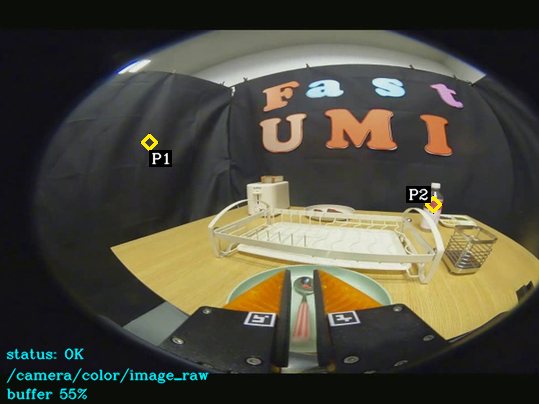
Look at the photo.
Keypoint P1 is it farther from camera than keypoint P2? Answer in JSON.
{"result": true}
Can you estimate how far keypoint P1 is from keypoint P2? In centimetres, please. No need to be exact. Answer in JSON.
{"result_cm": 124}
